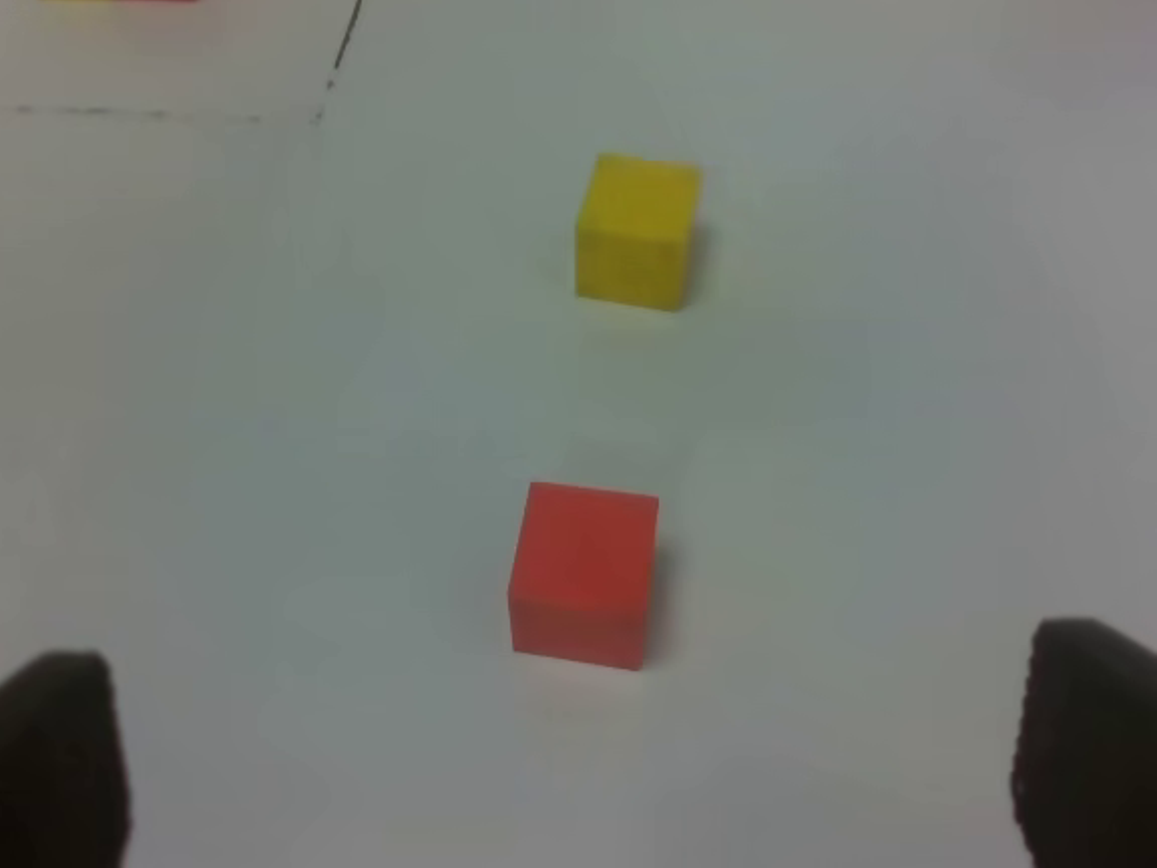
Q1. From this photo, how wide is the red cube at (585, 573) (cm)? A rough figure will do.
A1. 4 cm

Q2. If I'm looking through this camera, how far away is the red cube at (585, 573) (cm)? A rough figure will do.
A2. 36 cm

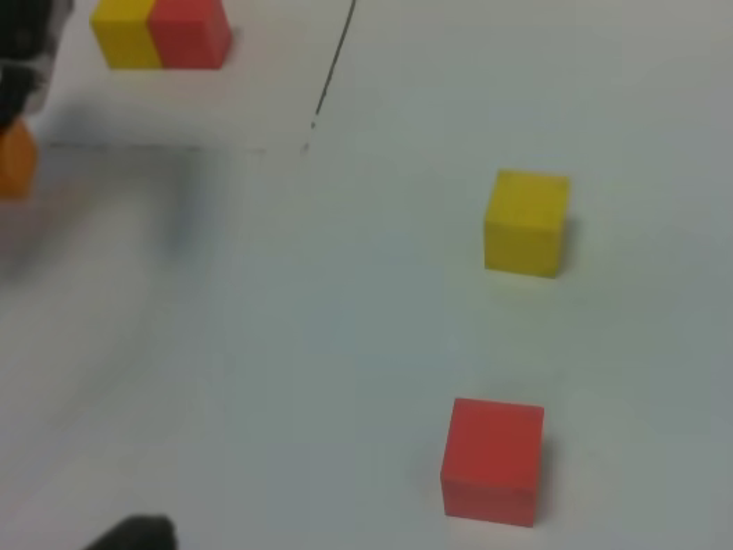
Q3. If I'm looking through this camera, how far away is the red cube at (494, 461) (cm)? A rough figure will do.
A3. 36 cm

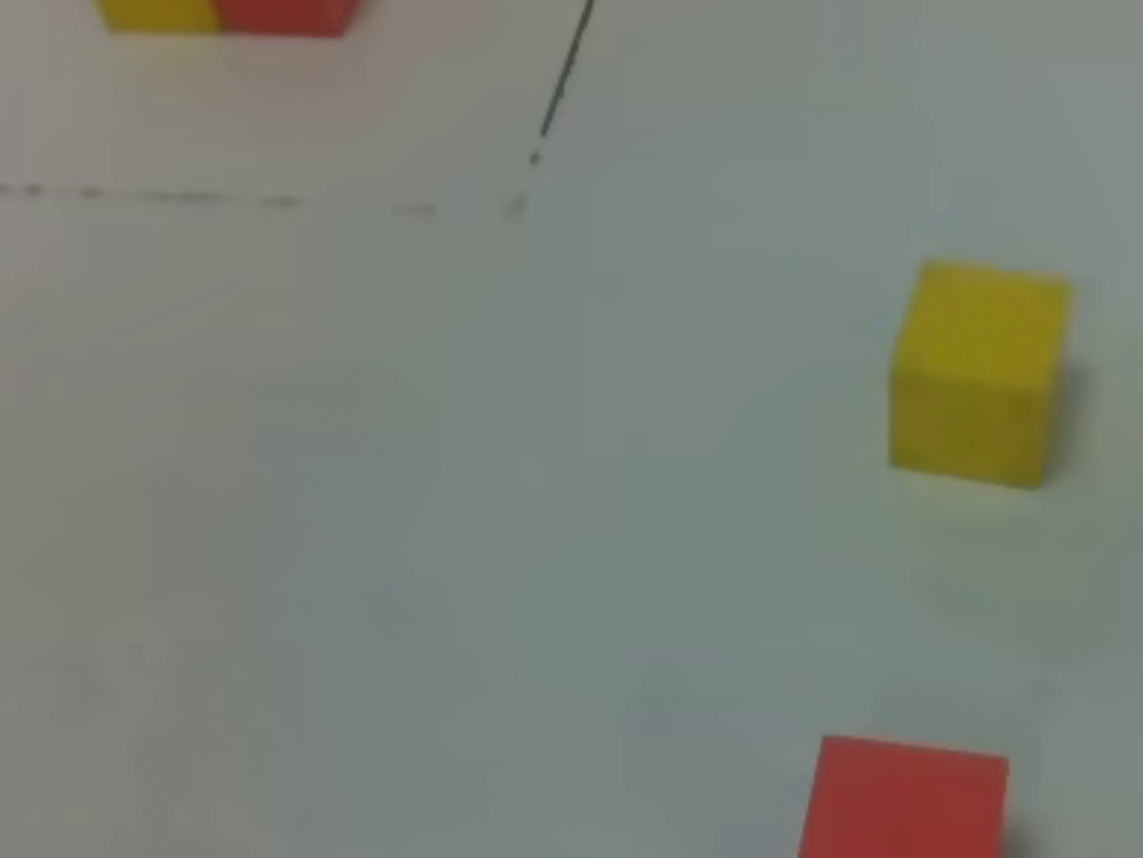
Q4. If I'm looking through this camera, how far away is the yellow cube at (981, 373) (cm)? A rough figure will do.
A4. 44 cm

